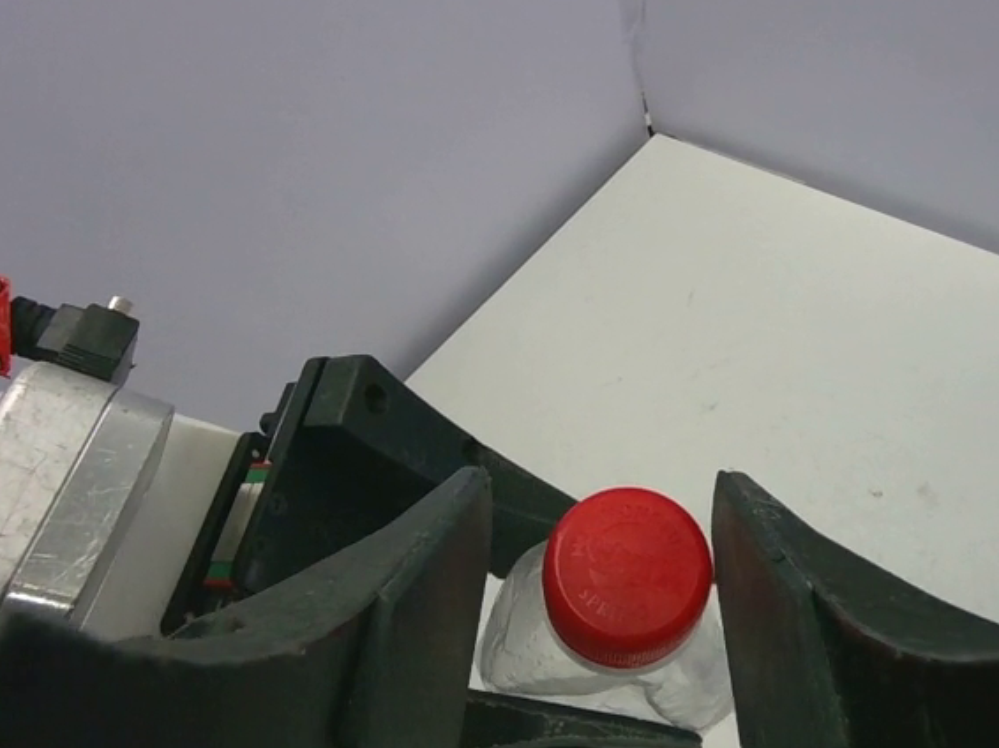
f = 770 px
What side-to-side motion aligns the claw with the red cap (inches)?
Right by 0.2 inches.
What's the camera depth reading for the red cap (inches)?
Roughly 5.4 inches.
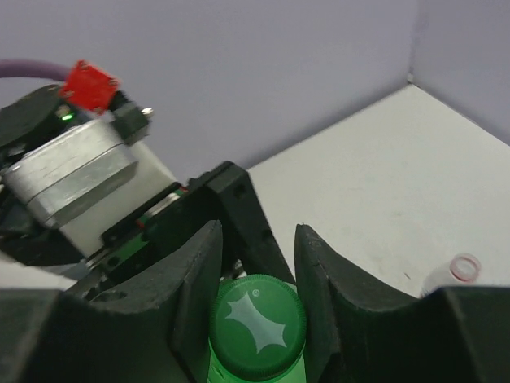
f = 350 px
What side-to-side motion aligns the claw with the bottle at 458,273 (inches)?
Right by 9.3 inches.
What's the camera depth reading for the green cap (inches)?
Roughly 4.1 inches.
